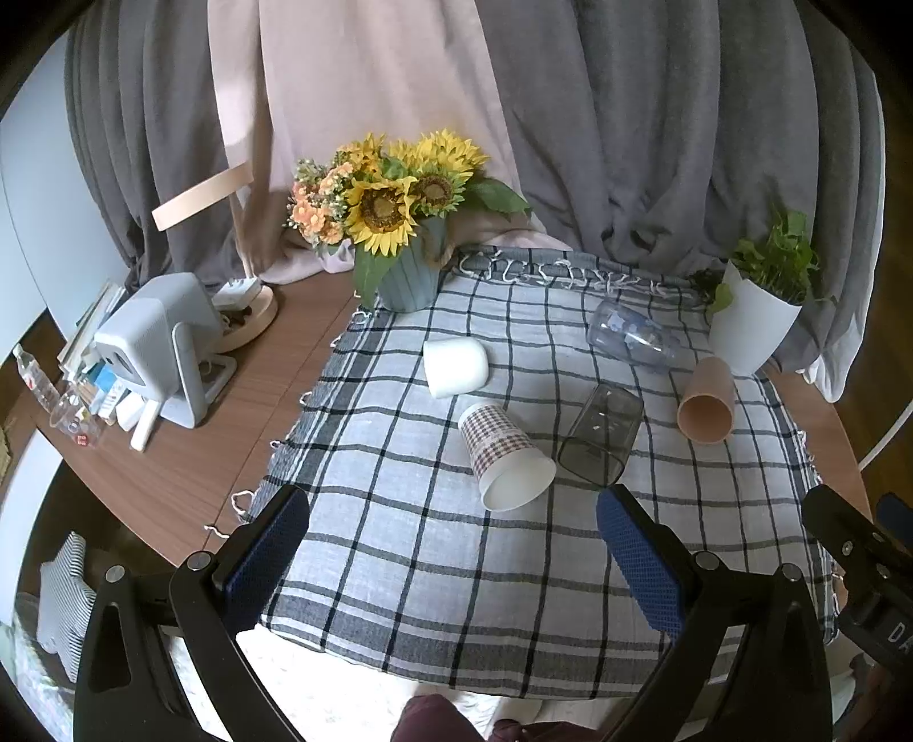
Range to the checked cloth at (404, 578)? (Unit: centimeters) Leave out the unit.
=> 28.0
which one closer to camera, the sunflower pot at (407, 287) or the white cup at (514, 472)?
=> white cup
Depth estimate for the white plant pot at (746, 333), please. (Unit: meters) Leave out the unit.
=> 0.377
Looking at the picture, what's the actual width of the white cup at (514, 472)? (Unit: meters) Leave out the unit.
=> 0.059
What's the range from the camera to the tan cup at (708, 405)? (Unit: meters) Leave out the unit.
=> 0.364
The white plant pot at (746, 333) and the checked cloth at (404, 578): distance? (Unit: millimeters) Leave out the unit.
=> 545
